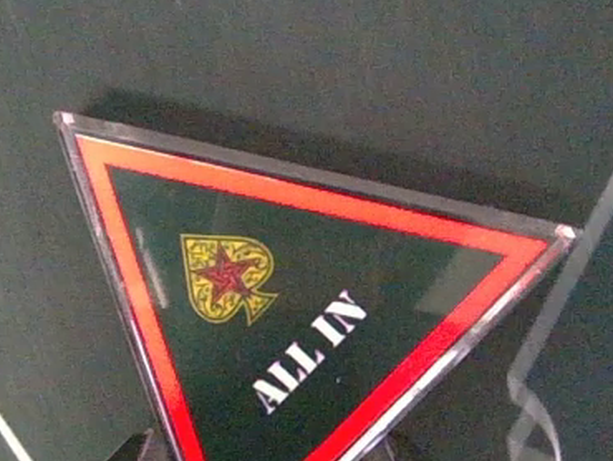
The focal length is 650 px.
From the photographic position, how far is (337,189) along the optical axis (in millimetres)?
85

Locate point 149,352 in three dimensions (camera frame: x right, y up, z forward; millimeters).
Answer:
(-21, -16, 85)

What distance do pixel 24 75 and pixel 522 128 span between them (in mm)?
70

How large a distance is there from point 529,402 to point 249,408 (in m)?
0.042

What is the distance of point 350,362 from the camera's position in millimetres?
85

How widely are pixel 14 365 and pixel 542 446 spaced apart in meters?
0.079

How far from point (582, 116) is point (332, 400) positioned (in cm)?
5.1

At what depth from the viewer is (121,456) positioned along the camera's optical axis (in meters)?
0.079

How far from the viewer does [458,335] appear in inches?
3.28

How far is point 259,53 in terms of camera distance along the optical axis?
8.9cm

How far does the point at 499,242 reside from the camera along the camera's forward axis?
0.083 metres

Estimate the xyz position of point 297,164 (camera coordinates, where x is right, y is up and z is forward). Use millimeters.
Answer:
(-1, 9, 91)

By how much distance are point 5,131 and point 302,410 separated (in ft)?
0.185

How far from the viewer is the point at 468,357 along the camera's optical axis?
0.313ft

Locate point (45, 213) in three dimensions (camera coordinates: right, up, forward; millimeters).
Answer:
(-37, 2, 90)

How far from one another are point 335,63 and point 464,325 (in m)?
0.039

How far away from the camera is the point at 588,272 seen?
9.5 centimetres

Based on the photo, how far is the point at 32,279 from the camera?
91 mm
